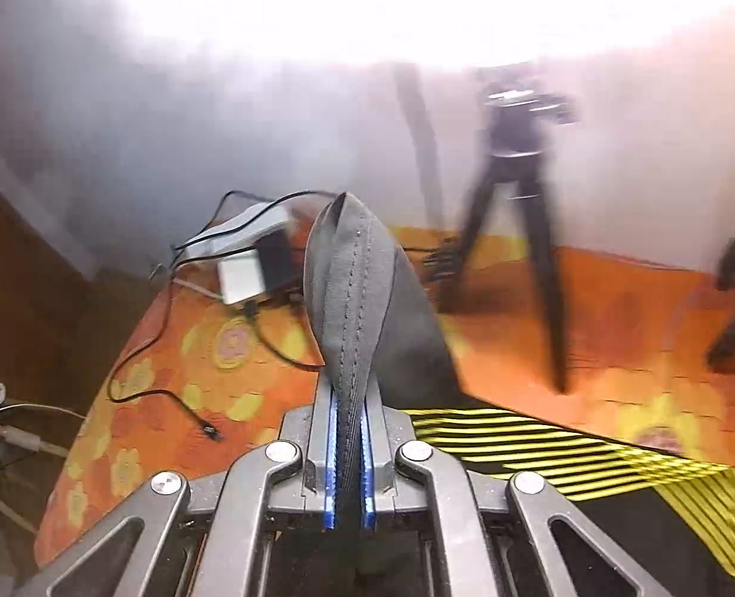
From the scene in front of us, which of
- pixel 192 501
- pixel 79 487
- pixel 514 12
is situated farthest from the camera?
pixel 79 487

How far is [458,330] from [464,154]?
0.466 feet

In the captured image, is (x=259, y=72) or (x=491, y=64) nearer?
(x=491, y=64)

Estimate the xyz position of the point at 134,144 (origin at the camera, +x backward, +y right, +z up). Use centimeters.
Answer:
(-41.7, -33.1, 22.1)

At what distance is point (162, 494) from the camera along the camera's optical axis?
6.2 centimetres

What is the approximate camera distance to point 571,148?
22.1 cm

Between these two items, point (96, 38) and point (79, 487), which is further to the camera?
point (79, 487)

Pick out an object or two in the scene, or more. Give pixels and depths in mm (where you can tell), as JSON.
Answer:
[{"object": "black tripod", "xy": [517, 131], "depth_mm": 137}, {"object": "yellow-and-black striped cloth", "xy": [576, 457]}, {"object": "pants", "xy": [352, 292]}]

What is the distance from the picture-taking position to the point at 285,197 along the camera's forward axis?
36.1 centimetres

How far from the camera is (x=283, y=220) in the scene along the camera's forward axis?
0.359m

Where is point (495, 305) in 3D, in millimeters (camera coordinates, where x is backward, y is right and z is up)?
(-300, 108, -7)

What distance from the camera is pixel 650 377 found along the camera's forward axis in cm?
21.6

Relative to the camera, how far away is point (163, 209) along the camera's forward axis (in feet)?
1.822

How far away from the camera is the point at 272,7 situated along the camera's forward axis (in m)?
0.197

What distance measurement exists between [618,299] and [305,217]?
319 mm

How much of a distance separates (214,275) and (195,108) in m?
0.214

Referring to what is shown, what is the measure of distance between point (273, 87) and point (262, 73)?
16mm

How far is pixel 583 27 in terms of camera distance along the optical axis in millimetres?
142
